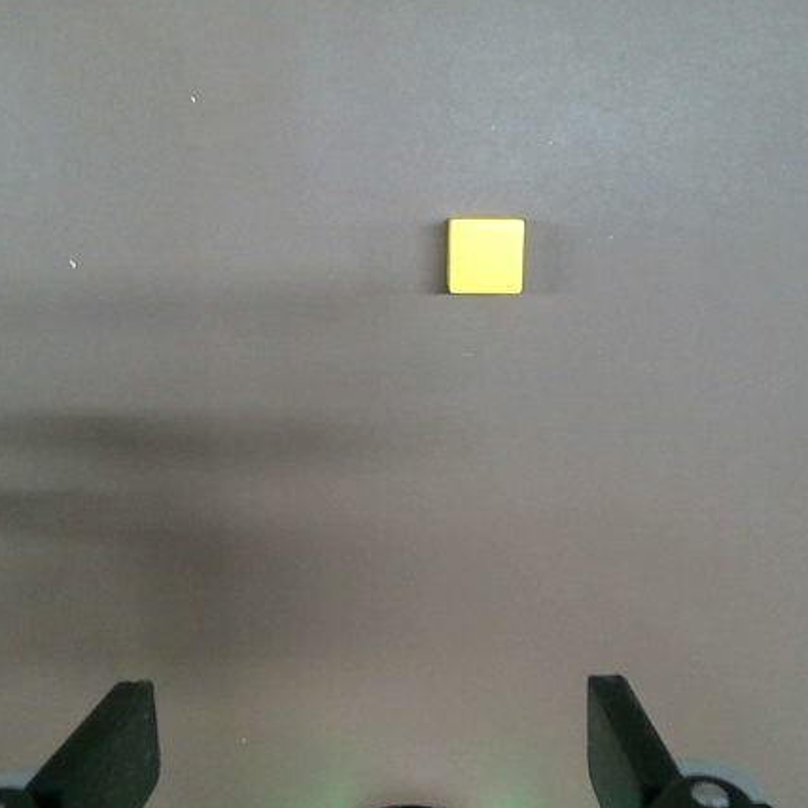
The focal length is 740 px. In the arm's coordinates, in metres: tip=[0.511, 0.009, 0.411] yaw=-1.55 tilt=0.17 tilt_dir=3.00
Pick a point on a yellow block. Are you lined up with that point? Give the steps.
Yellow block: at (485, 260)
Spot straight below the gripper: (416, 345)
Offset right in the picture ≈ 0.050 m
Offset up in the picture ≈ 0.066 m
Picture right, in the arm's axes = (cos(yaw), sin(yaw)) = (cos(-1.55), sin(-1.55)) = (0.021, -1.000)
Picture up, in the arm's axes = (-sin(yaw), cos(yaw)) = (1.000, 0.021)
Move = offset right × picture right + offset up × picture up = 0.050 × (0.021, -1.000) + 0.066 × (1.000, 0.021) = (0.067, -0.049) m
Goal = tip + move = (0.511, 0.009) + (0.067, -0.049) = (0.578, -0.040) m
Distance to move = √(0.067² + (-0.049)²) = 0.083 m
Lined up (within 0.02 m)? 0.083 ≥ 0.02, so no
